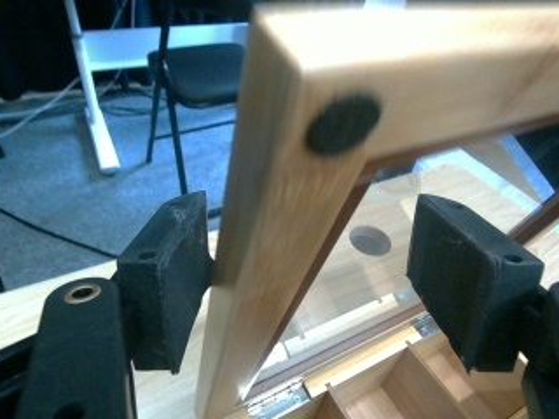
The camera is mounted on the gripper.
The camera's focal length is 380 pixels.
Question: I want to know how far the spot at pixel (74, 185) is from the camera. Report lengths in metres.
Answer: 1.34 m

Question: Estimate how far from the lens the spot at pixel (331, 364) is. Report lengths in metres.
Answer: 0.25 m

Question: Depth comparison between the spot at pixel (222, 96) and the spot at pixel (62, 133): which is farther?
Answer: the spot at pixel (62, 133)

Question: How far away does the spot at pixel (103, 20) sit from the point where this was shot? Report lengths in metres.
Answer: 1.57 m

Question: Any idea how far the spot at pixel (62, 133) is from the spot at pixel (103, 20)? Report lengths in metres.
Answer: 0.51 m

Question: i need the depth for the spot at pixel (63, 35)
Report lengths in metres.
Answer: 1.62 m

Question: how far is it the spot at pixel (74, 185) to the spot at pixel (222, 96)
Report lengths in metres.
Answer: 0.67 m

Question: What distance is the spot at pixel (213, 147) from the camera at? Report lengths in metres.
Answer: 1.59 m

